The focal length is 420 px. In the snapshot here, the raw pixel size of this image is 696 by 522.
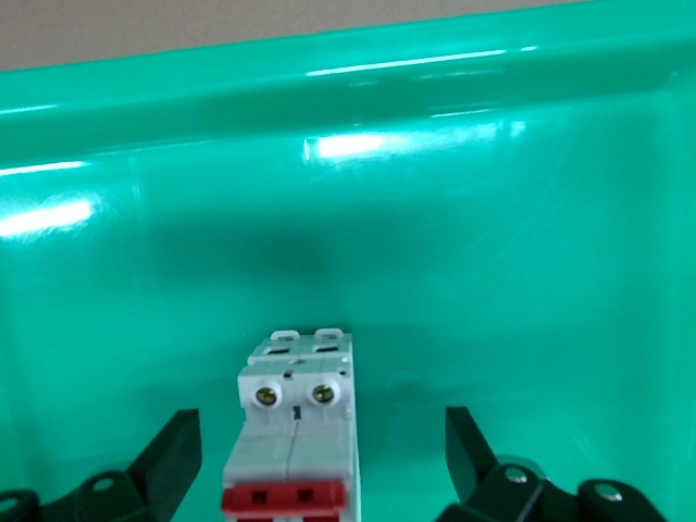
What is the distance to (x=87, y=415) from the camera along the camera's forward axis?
7.09 inches

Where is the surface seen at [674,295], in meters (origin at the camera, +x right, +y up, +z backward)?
(0.128, -0.013, -0.165)

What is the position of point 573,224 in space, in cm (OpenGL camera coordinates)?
(8.7, 1.5, -16.3)

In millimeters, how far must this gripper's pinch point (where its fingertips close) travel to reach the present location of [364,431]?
26

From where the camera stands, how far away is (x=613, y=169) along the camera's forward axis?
15.8 cm

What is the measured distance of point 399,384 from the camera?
17.6 cm

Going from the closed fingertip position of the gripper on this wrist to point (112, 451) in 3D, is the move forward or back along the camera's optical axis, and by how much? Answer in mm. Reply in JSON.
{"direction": "forward", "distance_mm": 19}

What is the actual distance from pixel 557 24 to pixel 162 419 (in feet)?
0.68

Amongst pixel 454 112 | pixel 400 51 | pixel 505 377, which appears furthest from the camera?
pixel 505 377

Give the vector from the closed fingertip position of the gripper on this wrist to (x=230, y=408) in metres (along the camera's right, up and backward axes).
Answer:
(-0.041, -0.002, -0.015)

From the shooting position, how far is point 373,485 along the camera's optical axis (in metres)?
0.18

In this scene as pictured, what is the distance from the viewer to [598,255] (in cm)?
16.5

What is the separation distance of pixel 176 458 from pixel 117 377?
66mm

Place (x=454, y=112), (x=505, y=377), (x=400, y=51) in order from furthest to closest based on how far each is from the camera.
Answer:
(x=505, y=377) > (x=454, y=112) > (x=400, y=51)

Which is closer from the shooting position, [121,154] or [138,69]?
[138,69]

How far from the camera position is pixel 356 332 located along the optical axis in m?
0.17

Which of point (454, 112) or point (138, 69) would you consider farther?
point (454, 112)

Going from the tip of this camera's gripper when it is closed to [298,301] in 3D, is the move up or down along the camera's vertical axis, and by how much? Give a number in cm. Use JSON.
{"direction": "up", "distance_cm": 4.4}

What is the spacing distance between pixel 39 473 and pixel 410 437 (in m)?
0.17

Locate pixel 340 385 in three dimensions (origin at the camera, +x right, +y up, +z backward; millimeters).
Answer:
(-3, -39, -134)

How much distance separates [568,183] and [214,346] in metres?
0.15

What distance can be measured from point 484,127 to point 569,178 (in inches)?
1.51

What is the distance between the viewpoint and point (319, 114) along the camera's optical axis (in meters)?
0.15

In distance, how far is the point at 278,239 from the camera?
16.5 centimetres

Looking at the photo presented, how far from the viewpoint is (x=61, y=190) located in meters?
0.16

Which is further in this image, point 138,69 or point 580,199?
point 580,199

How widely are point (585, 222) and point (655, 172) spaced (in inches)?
1.22
